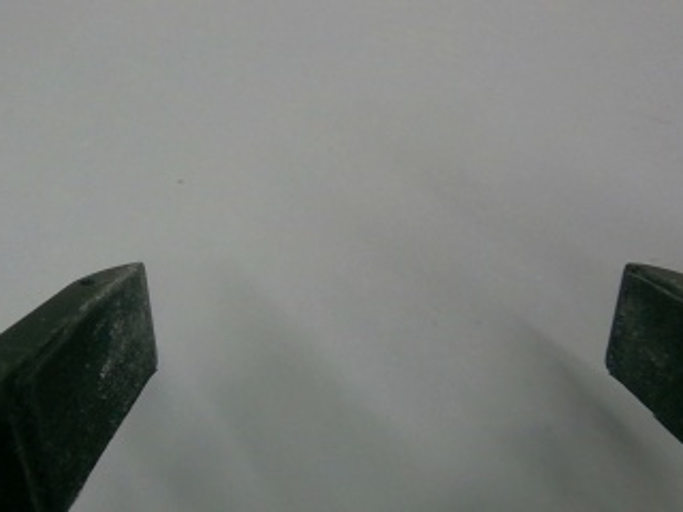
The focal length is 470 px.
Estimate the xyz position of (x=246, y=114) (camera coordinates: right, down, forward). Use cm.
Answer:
(-3.3, -4.9, 16.0)

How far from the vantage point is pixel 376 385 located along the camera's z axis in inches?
4.20

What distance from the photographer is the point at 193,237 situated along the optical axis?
0.436 ft

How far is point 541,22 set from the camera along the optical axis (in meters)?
0.174

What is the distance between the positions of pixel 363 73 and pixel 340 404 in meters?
0.117

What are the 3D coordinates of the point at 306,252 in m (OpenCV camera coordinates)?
(-0.010, -0.001, 0.128)

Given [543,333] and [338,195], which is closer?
[543,333]

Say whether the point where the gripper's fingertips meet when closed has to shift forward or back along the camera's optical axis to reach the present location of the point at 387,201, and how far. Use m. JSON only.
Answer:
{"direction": "forward", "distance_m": 0.023}

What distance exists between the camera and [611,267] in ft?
0.386

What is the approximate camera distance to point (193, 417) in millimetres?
106

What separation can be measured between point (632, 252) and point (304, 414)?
0.093 m

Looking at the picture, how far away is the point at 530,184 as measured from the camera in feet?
0.439

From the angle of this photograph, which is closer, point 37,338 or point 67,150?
point 37,338

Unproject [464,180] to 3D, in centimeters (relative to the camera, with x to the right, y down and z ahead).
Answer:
(3.6, -2.2, 13.7)

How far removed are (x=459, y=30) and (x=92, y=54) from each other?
14.6 cm

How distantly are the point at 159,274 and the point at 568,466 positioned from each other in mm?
109

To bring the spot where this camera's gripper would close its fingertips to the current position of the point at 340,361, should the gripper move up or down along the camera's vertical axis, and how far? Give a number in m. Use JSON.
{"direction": "down", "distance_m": 0.019}

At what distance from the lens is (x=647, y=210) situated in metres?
0.126

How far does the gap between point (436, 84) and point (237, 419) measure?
0.125 m

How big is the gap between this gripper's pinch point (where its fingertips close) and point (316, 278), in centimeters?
1.9

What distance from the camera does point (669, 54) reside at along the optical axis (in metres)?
0.159

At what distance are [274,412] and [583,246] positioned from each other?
89mm

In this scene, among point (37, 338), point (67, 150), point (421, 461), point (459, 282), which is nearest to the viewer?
point (37, 338)

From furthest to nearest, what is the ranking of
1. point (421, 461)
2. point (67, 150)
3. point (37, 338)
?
point (67, 150), point (421, 461), point (37, 338)

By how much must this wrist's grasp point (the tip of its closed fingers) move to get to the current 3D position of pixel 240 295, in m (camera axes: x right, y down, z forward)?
(-0.036, 0.004, 0.010)

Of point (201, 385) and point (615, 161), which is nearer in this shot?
point (201, 385)

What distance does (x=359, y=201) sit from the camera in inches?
5.35
